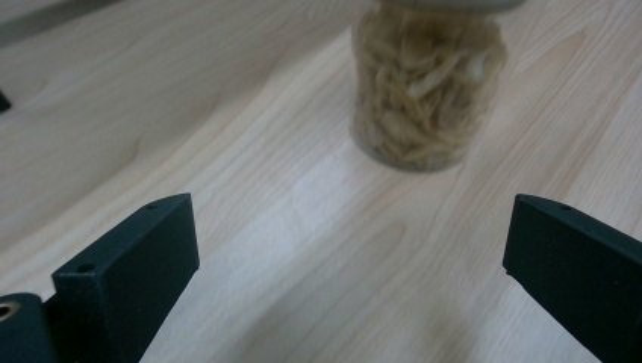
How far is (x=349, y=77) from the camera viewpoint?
0.631 feet

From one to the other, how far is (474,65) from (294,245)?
0.09m

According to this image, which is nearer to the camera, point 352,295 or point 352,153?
point 352,295

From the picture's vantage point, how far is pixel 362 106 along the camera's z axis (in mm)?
143

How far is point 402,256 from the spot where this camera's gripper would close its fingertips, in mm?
32

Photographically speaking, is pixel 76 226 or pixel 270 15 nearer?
pixel 76 226

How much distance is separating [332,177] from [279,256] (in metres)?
0.04

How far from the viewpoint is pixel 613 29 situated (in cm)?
21.2

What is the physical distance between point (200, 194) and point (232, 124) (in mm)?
45

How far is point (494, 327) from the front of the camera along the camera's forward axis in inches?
4.24

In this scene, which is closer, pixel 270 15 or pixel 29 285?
pixel 29 285

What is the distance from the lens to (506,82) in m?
0.18

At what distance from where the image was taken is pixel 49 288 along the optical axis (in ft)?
0.40

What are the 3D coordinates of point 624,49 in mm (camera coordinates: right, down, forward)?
(183, -80, 198)

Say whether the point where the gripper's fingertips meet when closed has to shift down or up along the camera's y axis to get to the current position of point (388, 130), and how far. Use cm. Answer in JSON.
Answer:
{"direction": "up", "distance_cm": 2.9}

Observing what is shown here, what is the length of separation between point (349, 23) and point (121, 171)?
174 mm

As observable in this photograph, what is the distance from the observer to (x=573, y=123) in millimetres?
162

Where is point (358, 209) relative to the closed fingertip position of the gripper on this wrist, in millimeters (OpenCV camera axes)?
(6, 4, 24)

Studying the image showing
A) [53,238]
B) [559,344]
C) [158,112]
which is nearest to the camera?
[559,344]

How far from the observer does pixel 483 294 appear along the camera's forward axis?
0.375ft

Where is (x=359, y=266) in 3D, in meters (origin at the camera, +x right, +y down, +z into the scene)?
(0.014, 0.032, 0.123)

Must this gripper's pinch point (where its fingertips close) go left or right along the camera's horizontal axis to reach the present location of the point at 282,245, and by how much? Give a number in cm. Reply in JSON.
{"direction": "left", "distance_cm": 2.5}

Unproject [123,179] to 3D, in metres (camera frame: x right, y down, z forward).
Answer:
(-0.093, -0.001, 0.153)

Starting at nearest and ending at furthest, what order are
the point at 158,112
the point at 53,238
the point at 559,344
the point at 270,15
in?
the point at 559,344
the point at 53,238
the point at 158,112
the point at 270,15

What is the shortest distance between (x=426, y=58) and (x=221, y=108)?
113mm

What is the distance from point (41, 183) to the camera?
0.504 ft
